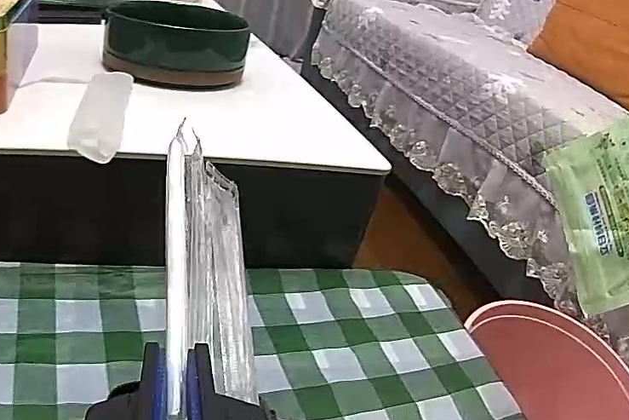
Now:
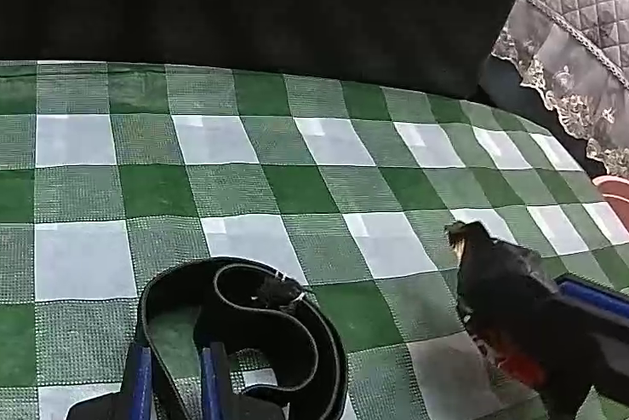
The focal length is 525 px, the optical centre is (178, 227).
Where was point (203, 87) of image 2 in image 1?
[157, 280]
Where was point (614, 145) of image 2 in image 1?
[548, 261]
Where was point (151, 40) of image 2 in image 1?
[126, 246]
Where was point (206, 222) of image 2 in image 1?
hidden
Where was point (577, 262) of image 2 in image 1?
[415, 378]
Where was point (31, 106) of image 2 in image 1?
[52, 295]
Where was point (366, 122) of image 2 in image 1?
[263, 295]
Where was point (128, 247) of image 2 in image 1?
[106, 378]
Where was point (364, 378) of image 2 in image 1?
out of view
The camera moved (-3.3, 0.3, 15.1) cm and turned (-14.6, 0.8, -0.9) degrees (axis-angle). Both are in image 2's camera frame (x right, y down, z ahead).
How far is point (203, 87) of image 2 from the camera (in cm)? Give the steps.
Same point in image 1: (157, 280)
Lens distortion: small
With the camera's turn undone = (157, 280) rotated by (14.6, -0.8, 0.9) degrees = (150, 145)
Disparity in y = 145 - 87 = 58 px
Pixels from centre = 145 - 227 = -82 px
Depth = (focal length · move down - pixels from centre · move ahead) / disparity = (525 · 0.3 - (-82) · 15.1) / 58 = (157.5 - (-1238.2)) / 58 = 1395.7 / 58 = 24.1 cm
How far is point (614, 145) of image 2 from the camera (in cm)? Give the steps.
Same point in image 1: (548, 261)
Lens distortion: too large to triangulate
Depth ≈ 56.6 cm
